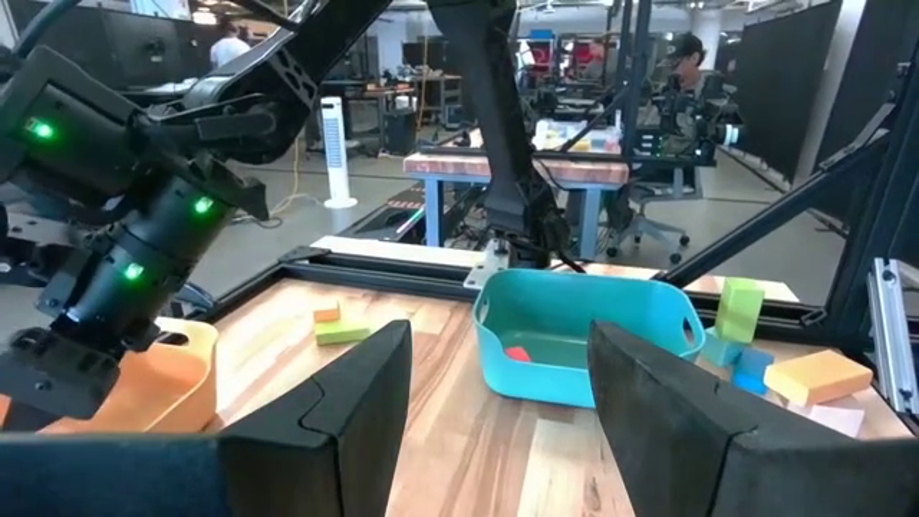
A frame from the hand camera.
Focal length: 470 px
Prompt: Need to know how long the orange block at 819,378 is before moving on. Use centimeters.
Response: About 7 cm

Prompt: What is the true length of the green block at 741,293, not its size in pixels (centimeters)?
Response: About 6 cm

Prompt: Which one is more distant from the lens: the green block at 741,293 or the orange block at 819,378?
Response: The green block

